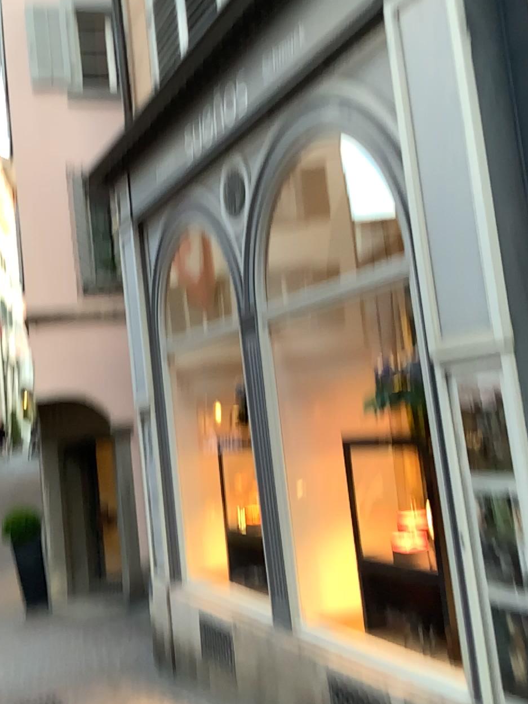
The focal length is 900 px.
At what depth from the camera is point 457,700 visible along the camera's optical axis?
4281mm

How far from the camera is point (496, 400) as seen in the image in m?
3.79

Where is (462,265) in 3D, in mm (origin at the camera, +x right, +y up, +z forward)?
(841, 370, 3854)

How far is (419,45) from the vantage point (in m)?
3.97

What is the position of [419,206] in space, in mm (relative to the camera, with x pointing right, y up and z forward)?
(709, 665, 4103)

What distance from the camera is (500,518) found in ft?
12.6

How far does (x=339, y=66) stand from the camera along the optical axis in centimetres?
460

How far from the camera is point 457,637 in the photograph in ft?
13.6

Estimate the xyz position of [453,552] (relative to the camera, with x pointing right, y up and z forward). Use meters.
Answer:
(0.82, -0.87, 4.00)

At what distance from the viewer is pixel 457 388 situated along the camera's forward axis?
12.9ft

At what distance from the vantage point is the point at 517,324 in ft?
12.0

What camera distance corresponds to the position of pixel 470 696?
4.15 meters
